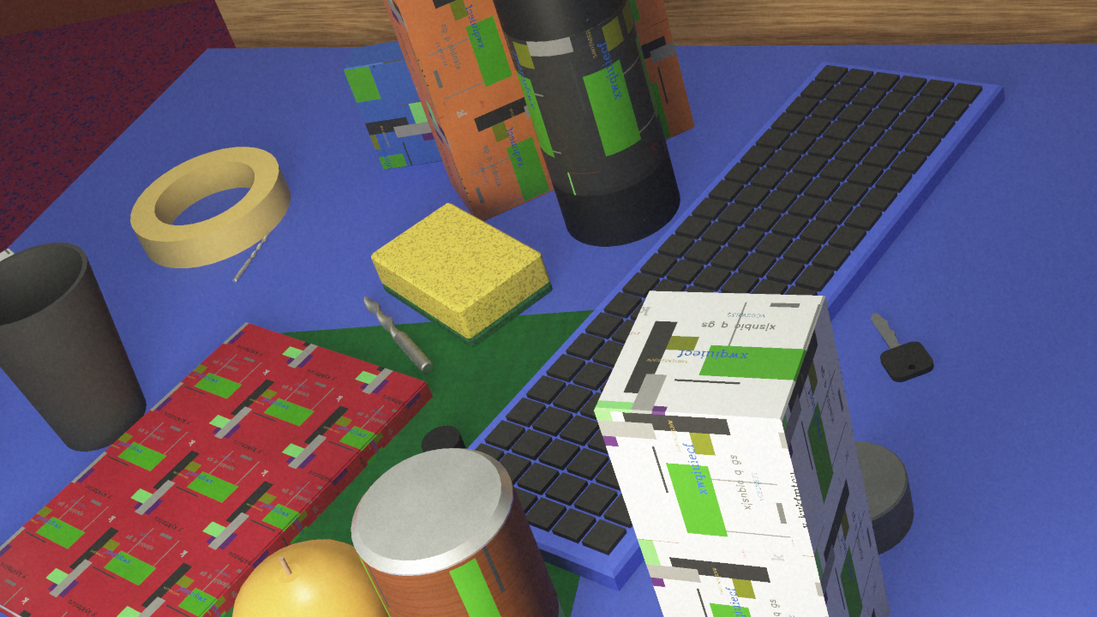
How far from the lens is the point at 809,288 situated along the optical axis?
0.87 metres

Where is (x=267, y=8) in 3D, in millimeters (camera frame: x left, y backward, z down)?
(245, -1365, -261)

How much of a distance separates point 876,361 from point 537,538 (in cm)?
20.8

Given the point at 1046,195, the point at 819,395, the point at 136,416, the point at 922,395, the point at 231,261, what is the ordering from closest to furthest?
the point at 819,395 → the point at 922,395 → the point at 1046,195 → the point at 136,416 → the point at 231,261

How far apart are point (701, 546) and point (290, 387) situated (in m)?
0.39

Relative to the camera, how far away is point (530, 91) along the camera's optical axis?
3.041ft

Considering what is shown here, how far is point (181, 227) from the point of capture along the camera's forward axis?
1.09 meters

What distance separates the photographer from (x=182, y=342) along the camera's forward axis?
102.5cm

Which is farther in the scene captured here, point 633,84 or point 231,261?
point 231,261

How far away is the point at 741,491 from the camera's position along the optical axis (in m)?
0.58

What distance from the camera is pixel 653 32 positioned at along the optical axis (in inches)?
39.78

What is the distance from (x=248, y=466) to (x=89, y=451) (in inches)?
5.21

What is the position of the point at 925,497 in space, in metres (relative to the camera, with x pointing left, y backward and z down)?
(-0.182, -0.755, 0.091)

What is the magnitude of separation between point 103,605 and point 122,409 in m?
0.16

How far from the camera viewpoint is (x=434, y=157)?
1111 millimetres

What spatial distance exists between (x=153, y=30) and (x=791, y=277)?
3.00 metres

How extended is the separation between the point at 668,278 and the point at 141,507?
0.33m

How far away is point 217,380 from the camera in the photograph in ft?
3.15

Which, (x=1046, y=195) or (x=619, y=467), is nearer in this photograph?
(x=619, y=467)

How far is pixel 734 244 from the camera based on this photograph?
92.0 cm

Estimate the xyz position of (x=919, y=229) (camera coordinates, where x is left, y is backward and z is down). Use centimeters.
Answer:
(-21.6, -91.3, -4.6)

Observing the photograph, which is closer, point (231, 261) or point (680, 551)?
point (680, 551)

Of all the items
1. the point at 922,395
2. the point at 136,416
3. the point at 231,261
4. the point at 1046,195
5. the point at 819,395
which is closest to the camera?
the point at 819,395
